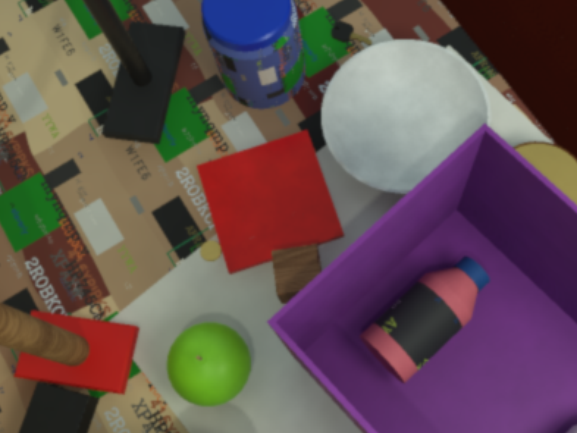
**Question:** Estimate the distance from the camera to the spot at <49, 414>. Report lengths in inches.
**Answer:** 24.0 in

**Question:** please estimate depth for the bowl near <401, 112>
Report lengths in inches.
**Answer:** 26.9 in

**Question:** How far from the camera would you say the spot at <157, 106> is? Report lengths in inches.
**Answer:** 27.5 in

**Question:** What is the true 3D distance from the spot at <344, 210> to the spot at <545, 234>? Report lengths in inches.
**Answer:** 7.6 in

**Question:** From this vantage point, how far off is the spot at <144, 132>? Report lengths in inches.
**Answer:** 27.2 in

